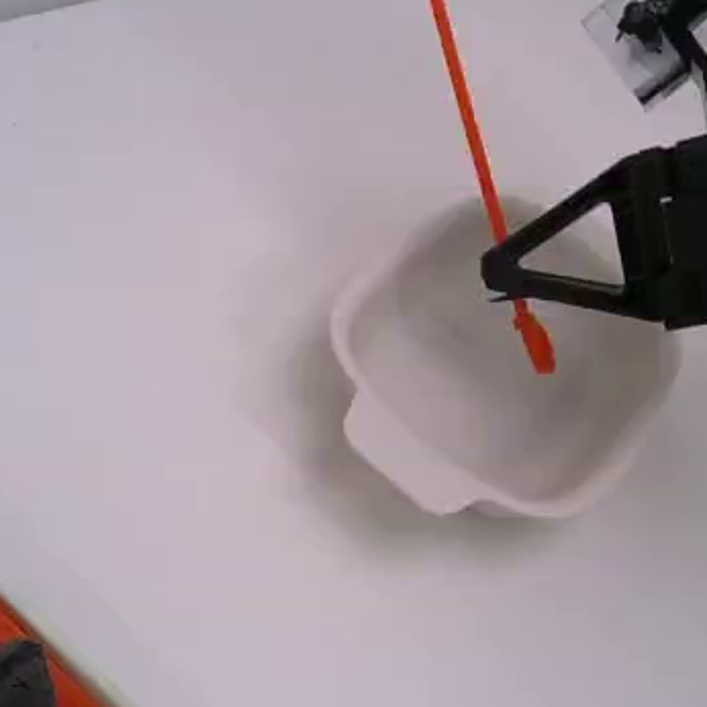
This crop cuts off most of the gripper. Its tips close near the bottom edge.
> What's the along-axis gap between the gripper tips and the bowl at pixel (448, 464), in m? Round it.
0.20 metres
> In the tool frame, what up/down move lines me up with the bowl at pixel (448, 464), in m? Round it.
down 0.09 metres
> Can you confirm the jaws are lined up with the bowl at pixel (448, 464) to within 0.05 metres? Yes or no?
no
